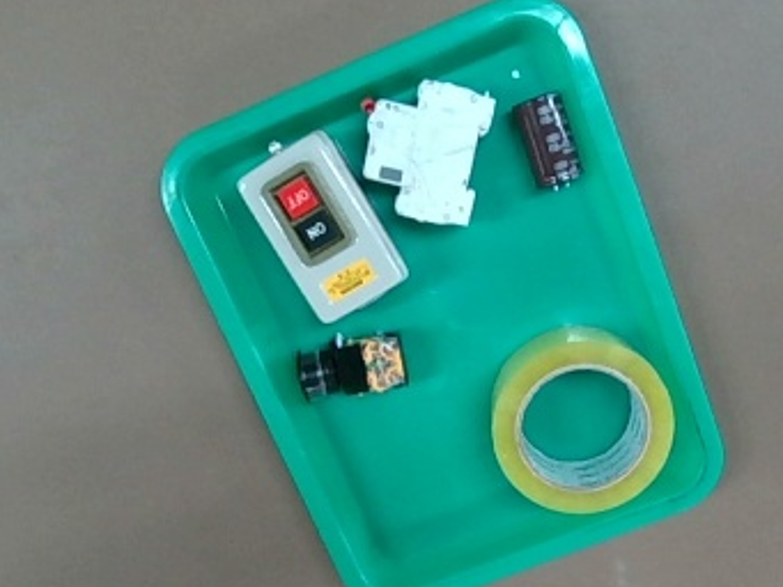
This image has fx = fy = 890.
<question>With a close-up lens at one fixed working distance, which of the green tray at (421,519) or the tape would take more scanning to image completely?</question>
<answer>The green tray</answer>
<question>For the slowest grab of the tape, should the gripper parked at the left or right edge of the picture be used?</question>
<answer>Left</answer>
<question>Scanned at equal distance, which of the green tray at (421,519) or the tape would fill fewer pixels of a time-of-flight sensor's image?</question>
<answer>The tape</answer>
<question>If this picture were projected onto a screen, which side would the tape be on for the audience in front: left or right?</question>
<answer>Right</answer>
